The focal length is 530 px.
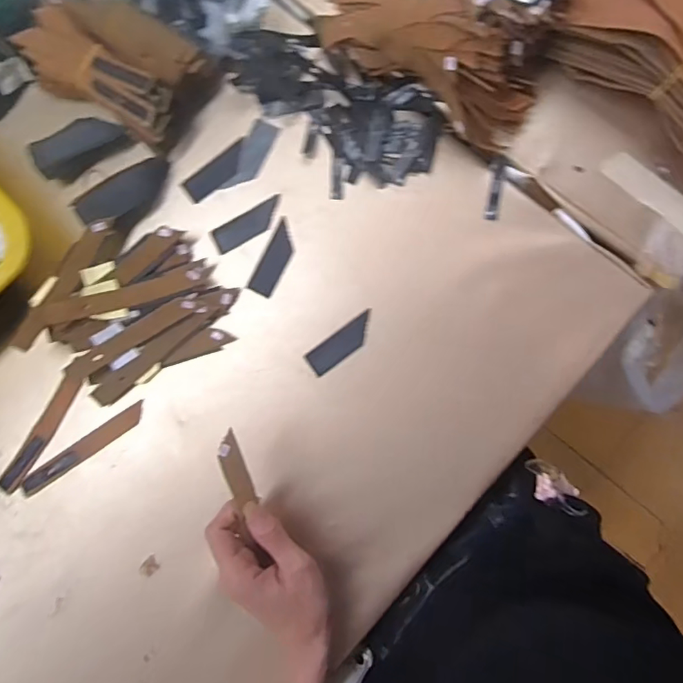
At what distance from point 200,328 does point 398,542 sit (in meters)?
0.24

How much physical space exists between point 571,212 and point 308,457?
29.3 cm

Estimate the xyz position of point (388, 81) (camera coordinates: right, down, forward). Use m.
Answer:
(0.039, -0.217, 0.443)

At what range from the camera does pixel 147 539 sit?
0.44 m

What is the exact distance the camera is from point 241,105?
443 mm

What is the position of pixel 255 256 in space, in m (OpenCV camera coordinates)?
(-0.072, -0.071, 0.444)

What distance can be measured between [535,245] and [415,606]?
0.31 m

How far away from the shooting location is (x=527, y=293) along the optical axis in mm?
419

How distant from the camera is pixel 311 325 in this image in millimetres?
438

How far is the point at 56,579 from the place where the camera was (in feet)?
1.43

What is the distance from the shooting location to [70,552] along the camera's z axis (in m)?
0.44

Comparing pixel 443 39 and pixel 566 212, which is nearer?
pixel 443 39

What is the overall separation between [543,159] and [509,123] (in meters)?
0.04

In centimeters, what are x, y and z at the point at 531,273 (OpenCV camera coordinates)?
(15.1, -5.4, 42.1)

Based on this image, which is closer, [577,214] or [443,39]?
[443,39]

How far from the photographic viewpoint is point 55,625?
0.44 meters

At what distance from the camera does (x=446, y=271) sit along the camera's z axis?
0.43 meters

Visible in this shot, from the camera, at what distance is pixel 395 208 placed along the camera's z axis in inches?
17.21

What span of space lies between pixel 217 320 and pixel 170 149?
150 mm

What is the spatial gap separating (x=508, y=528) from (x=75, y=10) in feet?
1.75

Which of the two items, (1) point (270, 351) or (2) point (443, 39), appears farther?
(1) point (270, 351)
